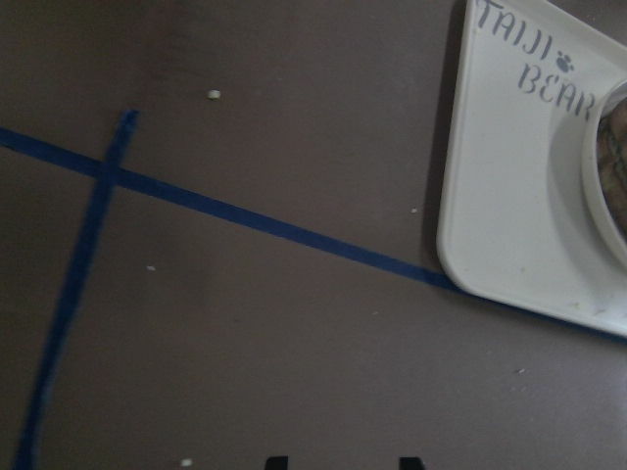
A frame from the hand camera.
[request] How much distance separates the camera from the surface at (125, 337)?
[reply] Around 23.6cm.
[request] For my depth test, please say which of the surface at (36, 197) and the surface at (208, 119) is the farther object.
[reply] The surface at (208, 119).
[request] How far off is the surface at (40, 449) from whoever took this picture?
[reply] Around 21.4cm.
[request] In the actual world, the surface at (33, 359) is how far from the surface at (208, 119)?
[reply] Around 15.7cm.
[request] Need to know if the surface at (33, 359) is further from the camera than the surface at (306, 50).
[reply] No.
